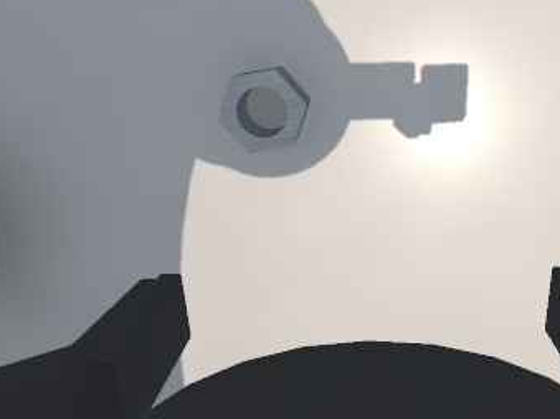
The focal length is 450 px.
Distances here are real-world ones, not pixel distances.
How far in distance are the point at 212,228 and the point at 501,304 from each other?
151 mm

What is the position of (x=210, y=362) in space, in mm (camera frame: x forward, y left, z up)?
(260, 35, -81)

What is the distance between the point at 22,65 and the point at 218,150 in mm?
89

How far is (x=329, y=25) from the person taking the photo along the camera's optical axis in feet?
0.60

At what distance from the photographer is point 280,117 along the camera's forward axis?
202mm

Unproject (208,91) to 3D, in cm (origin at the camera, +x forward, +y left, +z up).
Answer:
(20.3, 3.0, 5.2)

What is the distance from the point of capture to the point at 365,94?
191 millimetres

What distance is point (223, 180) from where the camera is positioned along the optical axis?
0.22 metres

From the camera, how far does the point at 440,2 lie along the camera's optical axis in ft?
0.56

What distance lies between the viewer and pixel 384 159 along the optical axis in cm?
20.0

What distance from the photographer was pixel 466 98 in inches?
7.22

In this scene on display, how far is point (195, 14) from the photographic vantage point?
191mm
